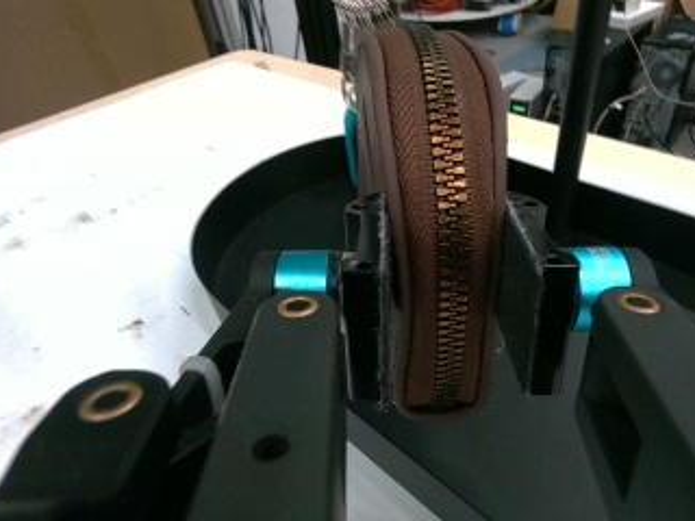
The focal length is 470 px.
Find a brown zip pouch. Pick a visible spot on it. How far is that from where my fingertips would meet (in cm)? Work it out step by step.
Where the fingertips would meet: at (440, 287), depth ≈ 11.2 cm
Brown zip pouch: at (431, 103), depth ≈ 10.0 cm
Forward = object depth − fingertip depth = 10.0 − 11.2 = -1.2 cm
Right of the fingertips ≈ -0.3 cm
Down from the fingertips ≈ -4.0 cm
Straight-line distance = √(forward² + right² + down²) = √((-1.2)² + (-0.3)² + (-4.0)²) = 4.2 cm
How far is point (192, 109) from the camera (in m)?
0.418
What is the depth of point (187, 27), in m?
1.556
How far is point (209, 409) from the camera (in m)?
0.064
